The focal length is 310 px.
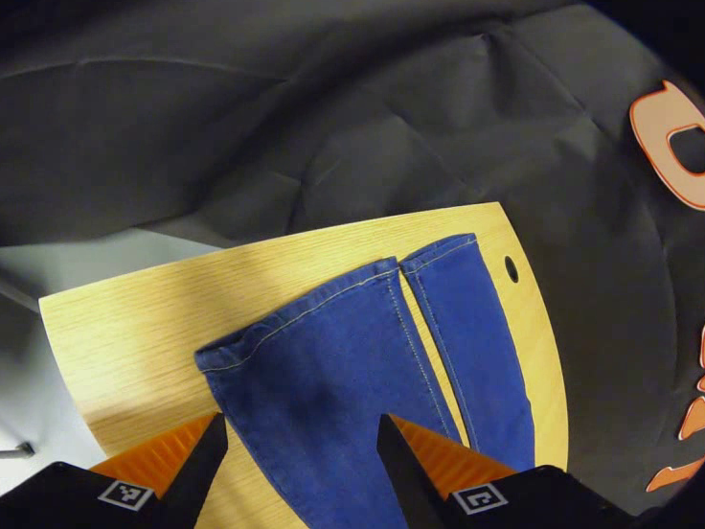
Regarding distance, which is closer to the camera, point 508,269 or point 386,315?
point 386,315

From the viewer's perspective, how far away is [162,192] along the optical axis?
63.8 centimetres

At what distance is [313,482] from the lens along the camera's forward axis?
6.08 inches

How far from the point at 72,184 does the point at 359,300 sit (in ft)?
2.046

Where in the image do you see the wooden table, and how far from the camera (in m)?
(143,324), 0.139 m

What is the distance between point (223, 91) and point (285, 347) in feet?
1.587

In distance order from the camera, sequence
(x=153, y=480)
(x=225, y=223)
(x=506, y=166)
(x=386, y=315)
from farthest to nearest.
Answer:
(x=225, y=223) → (x=506, y=166) → (x=386, y=315) → (x=153, y=480)

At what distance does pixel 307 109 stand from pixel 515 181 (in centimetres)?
50.2

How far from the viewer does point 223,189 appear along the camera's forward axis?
2.616ft

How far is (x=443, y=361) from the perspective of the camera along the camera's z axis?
294mm

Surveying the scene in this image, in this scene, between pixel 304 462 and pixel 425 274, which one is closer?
pixel 304 462

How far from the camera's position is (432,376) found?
0.875 feet

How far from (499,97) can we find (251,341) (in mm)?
715

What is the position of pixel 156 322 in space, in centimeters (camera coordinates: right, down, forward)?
(-11.0, 3.6, 14.4)

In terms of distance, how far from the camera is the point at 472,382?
1.043 ft

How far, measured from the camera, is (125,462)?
0.064 metres

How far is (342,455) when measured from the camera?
0.176 metres

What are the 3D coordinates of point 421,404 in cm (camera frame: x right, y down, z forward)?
(6.7, 13.9, 24.3)
